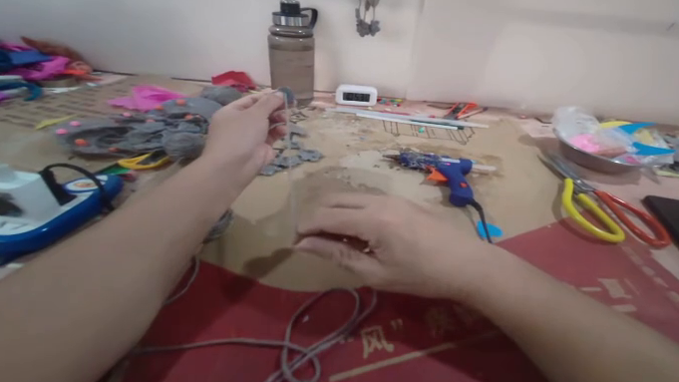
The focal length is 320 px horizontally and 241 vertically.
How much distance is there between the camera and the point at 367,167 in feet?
1.447

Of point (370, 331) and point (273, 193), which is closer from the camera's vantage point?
point (370, 331)

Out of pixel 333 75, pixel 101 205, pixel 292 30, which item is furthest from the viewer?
pixel 333 75

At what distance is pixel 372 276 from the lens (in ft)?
0.720

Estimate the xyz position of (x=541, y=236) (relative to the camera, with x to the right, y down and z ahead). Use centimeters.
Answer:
(21.7, 6.5, 34.1)

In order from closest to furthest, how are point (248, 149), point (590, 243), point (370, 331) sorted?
point (370, 331), point (248, 149), point (590, 243)

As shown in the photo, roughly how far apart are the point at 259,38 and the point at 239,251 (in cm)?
57.8

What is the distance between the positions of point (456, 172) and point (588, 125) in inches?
12.74

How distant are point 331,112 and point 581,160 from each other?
0.461 m

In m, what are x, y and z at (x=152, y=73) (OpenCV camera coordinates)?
(-0.427, -0.356, 0.724)

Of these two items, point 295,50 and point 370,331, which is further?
point 295,50

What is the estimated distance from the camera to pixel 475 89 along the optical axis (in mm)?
624

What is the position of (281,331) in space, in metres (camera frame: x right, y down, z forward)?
(-0.035, 0.121, 0.270)

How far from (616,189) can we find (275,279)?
478mm

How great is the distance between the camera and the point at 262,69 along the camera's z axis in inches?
26.61

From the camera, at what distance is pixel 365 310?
0.278 meters

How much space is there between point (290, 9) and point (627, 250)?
0.647 m

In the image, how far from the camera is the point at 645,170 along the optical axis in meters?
0.471

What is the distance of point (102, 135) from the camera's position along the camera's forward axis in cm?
46.9

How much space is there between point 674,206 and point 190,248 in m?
0.575

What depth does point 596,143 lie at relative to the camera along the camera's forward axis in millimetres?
447

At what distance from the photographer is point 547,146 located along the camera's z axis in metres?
0.521

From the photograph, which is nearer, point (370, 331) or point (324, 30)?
point (370, 331)
